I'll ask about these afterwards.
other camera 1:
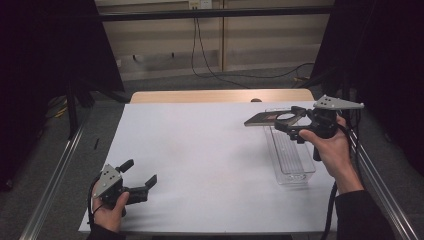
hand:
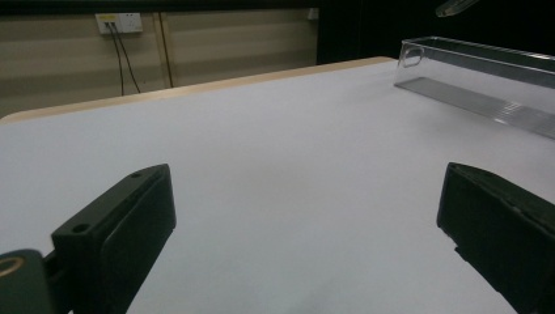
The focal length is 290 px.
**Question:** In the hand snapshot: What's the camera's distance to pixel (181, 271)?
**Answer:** Approximately 17.8 centimeters

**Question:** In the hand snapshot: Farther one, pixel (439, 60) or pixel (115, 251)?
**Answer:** Pixel (439, 60)

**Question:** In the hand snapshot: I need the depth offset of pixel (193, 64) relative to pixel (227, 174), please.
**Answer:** Approximately 123.6 centimeters

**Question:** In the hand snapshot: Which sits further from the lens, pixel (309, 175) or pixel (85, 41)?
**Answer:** Pixel (85, 41)

